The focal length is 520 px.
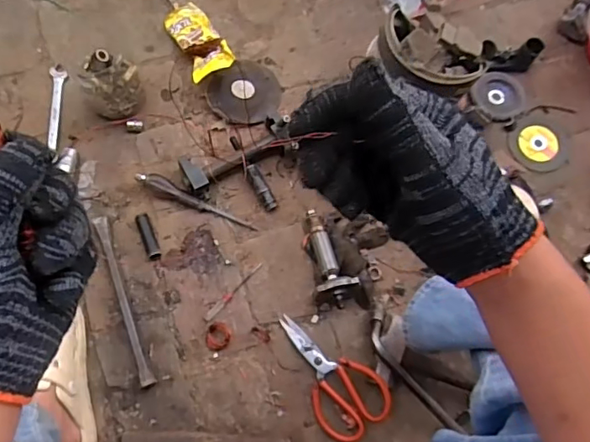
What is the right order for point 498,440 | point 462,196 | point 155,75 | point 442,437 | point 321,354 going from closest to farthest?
point 462,196 < point 498,440 < point 442,437 < point 321,354 < point 155,75

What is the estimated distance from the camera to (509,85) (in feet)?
2.952

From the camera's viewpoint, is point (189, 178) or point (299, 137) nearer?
point (299, 137)

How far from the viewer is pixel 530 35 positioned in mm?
935

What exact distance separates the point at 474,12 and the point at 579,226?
414 mm

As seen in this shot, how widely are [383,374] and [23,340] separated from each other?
584 mm

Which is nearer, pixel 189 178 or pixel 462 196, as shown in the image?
pixel 462 196

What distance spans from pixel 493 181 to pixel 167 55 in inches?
29.05

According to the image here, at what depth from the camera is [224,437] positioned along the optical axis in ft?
2.249

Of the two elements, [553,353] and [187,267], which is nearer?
[553,353]

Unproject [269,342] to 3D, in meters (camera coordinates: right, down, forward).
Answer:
(-0.038, 0.181, 0.775)

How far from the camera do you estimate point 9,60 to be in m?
0.842

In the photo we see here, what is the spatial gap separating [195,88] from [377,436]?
0.618m

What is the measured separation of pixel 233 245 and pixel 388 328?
0.865 feet

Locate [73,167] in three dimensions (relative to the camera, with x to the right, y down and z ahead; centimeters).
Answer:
(-34.3, -8.3, 79.3)

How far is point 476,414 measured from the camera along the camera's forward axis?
454 millimetres

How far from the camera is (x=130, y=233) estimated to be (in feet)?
2.614

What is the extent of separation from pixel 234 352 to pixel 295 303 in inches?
4.66

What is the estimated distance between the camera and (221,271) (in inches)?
31.54

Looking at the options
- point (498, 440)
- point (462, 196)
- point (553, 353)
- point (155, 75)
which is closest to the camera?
point (462, 196)

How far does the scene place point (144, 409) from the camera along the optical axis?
0.731 metres

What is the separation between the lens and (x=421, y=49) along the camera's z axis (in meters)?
0.751

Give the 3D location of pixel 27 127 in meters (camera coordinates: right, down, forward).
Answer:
(-0.430, -0.151, 0.819)
